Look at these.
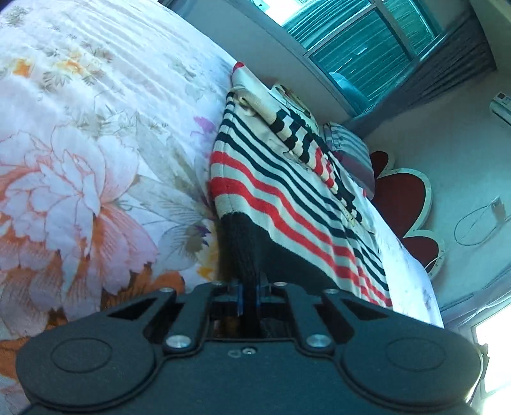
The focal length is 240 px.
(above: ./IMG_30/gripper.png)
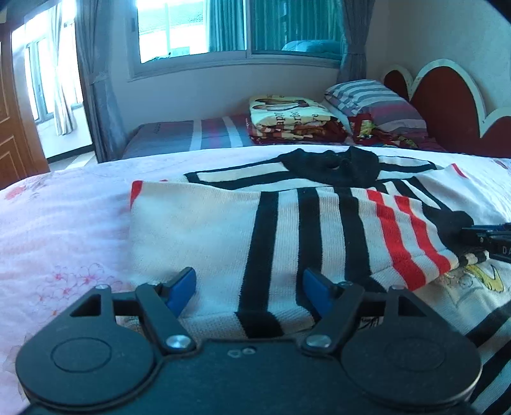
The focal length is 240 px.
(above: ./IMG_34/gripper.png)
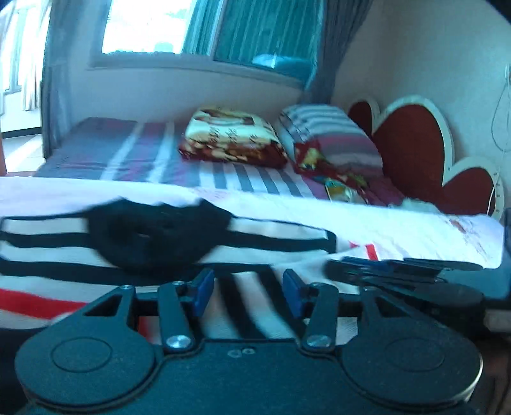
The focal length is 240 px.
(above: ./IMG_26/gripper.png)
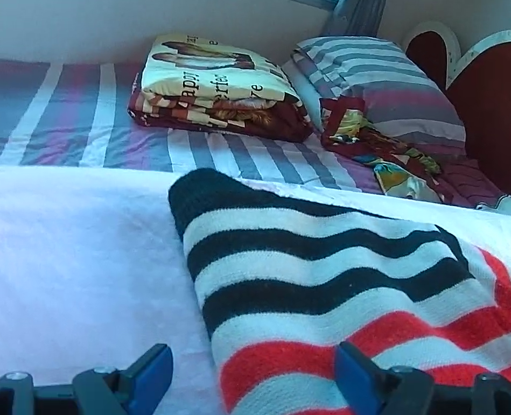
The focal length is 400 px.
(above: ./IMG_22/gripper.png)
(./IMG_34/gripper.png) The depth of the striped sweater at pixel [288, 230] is 0.20m.
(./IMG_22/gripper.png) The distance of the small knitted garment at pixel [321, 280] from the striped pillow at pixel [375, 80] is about 1.18m.
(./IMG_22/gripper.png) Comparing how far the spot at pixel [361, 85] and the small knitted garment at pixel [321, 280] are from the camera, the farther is the spot at pixel [361, 85].
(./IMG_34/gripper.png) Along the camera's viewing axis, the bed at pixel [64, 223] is 0.21m out.
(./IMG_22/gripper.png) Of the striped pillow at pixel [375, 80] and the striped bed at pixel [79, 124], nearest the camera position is the striped bed.
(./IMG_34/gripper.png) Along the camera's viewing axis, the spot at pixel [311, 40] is 1.57m out.
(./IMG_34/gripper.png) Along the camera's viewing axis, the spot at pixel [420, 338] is 0.05m out.
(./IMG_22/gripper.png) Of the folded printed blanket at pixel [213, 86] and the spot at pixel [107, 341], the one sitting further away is the folded printed blanket at pixel [213, 86].
